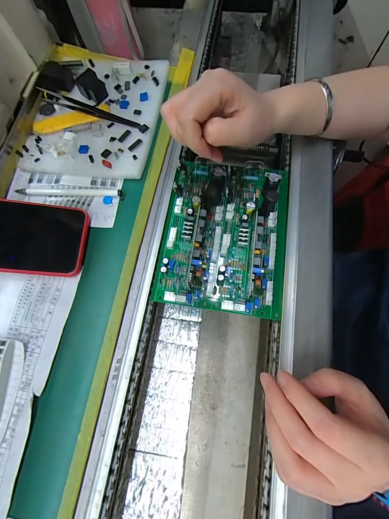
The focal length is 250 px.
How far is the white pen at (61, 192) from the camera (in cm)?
29.2
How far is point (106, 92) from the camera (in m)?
0.300
